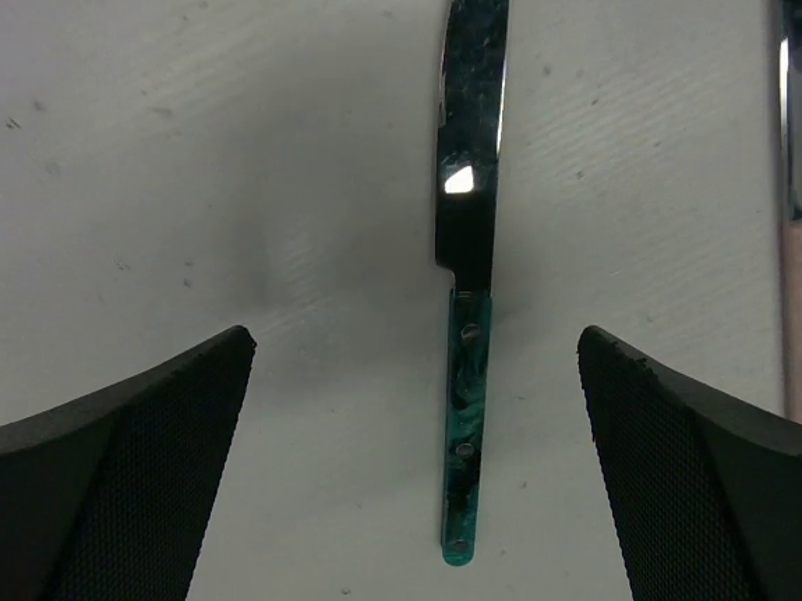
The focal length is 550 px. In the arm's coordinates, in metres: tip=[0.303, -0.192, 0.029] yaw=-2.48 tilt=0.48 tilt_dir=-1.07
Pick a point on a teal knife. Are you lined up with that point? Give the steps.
Teal knife: at (469, 253)
Spot straight below the gripper: (405, 319)
Offset right in the picture ≈ 0.019 m
Offset up in the picture ≈ 0.022 m
Picture right, in the arm's axes = (cos(yaw), sin(yaw)) = (cos(-2.48), sin(-2.48)) = (-0.789, -0.614)
Picture up, in the arm's axes = (-sin(yaw), cos(yaw)) = (0.614, -0.789)
Move = offset right · picture right + offset up · picture up = 0.019 · (-0.789, -0.614) + 0.022 · (0.614, -0.789) = (-0.001, -0.029) m
Goal = tip + move = (0.303, -0.192) + (-0.001, -0.029) = (0.302, -0.221) m
Distance to move = √((-0.001)² + (-0.029)²) = 0.029 m
Lined up (within 0.02 m)? 0.029 ≥ 0.02, so no
